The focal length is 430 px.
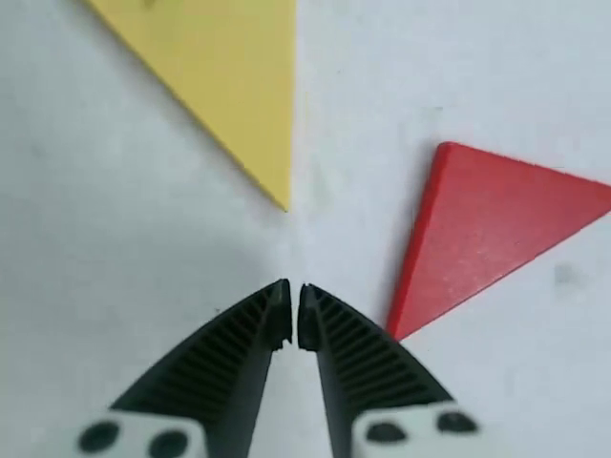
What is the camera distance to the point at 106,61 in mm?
131

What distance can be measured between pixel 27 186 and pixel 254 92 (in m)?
0.076

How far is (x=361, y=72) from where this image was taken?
0.463 ft

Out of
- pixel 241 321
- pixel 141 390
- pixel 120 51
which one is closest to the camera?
pixel 141 390

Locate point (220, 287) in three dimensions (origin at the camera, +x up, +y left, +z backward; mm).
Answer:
(-20, 33, -145)

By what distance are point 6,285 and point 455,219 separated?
5.80 inches

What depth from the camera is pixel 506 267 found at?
15.0 cm

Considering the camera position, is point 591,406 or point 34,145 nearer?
point 34,145

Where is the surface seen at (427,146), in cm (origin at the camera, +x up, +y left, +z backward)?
(2.8, -3.7, -14.7)

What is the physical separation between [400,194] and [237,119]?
6.0cm

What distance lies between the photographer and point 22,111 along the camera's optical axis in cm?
13.0

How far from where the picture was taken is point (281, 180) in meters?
0.138

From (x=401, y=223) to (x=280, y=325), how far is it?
58mm

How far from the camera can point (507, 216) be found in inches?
5.84

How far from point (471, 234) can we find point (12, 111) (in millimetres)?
150

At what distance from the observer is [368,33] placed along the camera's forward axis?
0.140 m

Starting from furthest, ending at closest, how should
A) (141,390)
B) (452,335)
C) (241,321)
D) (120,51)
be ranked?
(452,335), (120,51), (241,321), (141,390)

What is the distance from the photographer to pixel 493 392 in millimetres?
164

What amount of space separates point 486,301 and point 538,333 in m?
0.025

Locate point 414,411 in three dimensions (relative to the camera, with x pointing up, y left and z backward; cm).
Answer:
(-3.3, -1.7, -7.7)

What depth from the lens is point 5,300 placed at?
0.449 feet

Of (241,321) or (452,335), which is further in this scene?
(452,335)

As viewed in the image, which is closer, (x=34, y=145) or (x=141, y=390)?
(x=141, y=390)
